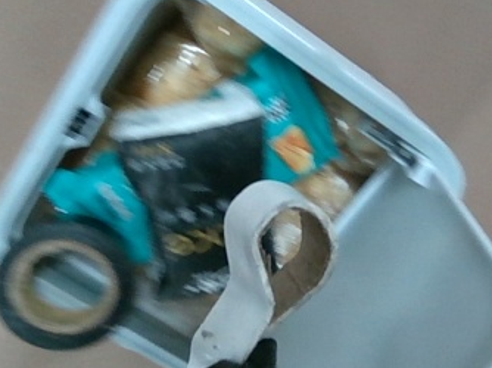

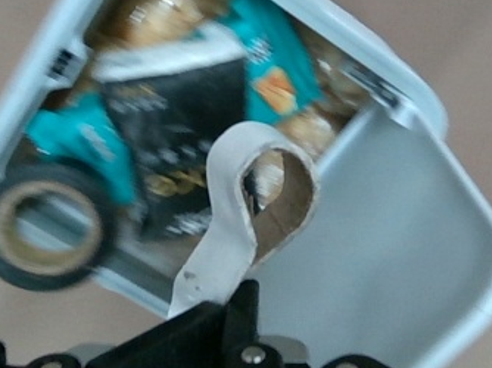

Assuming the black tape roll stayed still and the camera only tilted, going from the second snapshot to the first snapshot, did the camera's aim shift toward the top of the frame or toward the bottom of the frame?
toward the top of the frame
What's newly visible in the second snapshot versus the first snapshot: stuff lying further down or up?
down
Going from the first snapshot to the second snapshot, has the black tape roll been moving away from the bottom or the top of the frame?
the bottom
